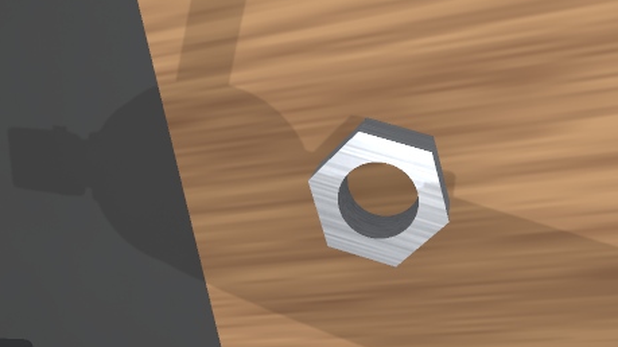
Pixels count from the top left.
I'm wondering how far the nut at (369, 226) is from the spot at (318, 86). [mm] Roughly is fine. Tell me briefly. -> Around 48 mm, point to point.
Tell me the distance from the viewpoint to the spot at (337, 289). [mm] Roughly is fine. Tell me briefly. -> The spot at (337, 289) sits about 234 mm away.
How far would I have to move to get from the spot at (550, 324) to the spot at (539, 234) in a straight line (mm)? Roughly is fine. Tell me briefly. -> Roughly 33 mm in a straight line.
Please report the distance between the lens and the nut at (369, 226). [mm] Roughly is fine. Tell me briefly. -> Roughly 212 mm.
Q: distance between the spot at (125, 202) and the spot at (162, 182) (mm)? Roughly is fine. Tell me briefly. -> Close to 17 mm.
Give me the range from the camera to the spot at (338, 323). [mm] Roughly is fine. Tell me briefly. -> The spot at (338, 323) sits about 238 mm away.
